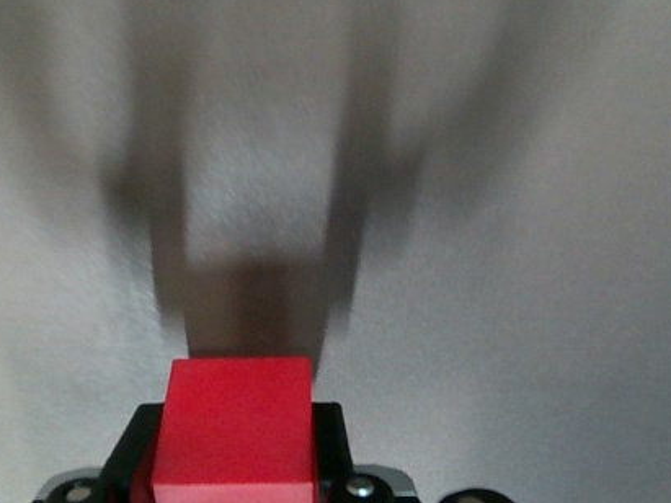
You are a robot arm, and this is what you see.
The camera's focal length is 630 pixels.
Q: For this image, determine the depth of pixel x=121, y=57.
A: 0.137 m
Q: Are the camera and pixel x=554, y=391 separated by more than 0.4 m?
A: No
Q: Next: pixel x=141, y=386 or pixel x=364, y=36, which is closer to the camera?
A: Pixel x=364, y=36
Q: how far pixel x=167, y=164 from pixel x=497, y=165
A: 0.084 m
Q: In the actual world, pixel x=121, y=57 is how far from pixel x=364, y=36?
A: 0.055 m
Q: Give an estimate of the distance between pixel x=554, y=391 and pixel x=90, y=350.
A: 0.149 m
